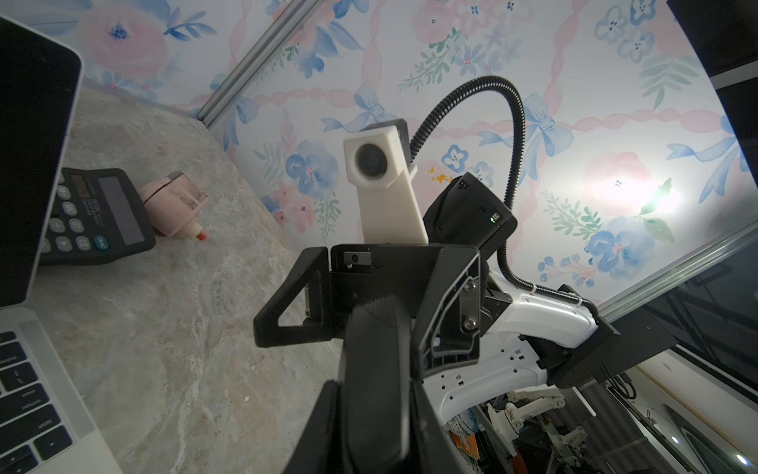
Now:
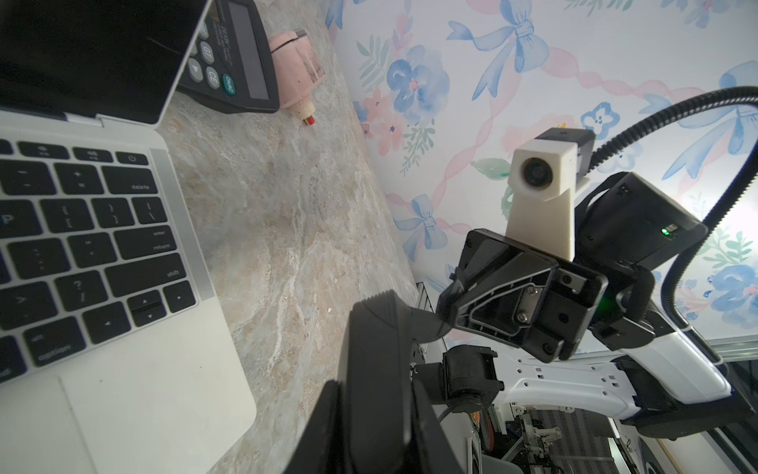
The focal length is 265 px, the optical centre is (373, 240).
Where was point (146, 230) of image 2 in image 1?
[14, 395]
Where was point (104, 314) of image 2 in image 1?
out of view
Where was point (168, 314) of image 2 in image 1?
[40, 463]
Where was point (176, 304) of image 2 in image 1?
[49, 451]
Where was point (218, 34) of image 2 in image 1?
[88, 207]
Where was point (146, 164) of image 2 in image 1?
[13, 338]
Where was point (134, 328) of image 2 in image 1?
out of view
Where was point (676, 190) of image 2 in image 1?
[529, 190]
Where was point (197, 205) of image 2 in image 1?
[76, 353]
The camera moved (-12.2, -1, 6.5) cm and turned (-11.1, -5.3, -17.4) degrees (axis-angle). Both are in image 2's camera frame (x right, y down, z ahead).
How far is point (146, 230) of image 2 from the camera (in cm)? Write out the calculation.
Match in image 1: (14, 395)
Lens distortion: small, but non-square pixels can throw off triangulation
Estimated depth ≈ 17.1 cm
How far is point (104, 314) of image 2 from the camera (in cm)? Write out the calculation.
Match in image 1: out of view, so can't triangulate
Estimated depth ≈ 14.3 cm
